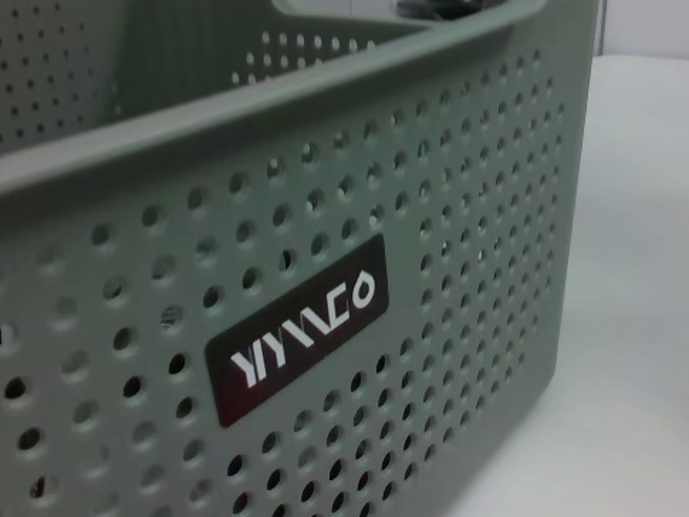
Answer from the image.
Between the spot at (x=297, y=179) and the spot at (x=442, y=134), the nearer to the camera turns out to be the spot at (x=297, y=179).
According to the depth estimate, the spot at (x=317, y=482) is two hundred eight millimetres from the camera.
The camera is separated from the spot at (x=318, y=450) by two hundred six millimetres.
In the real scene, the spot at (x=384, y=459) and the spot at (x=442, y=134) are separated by ninety millimetres, point to point.
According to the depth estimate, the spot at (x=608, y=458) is three hundred eight millimetres from the camera.
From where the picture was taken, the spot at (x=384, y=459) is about two hundred thirty-eight millimetres away.
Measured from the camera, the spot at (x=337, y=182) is one hundred eighty-seven millimetres away.
